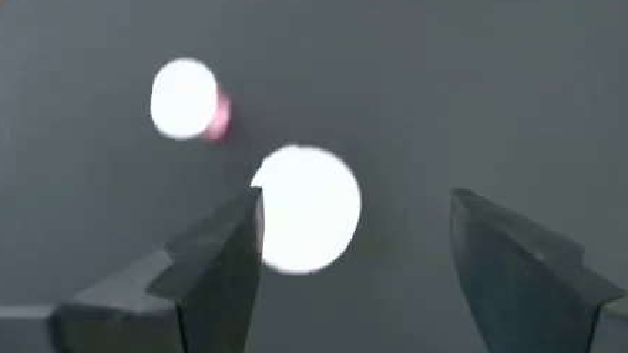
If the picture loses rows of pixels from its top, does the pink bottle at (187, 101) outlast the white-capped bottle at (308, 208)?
No

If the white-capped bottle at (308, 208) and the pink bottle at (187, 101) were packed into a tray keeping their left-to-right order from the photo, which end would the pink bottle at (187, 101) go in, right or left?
Left

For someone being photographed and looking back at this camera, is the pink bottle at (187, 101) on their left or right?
Right

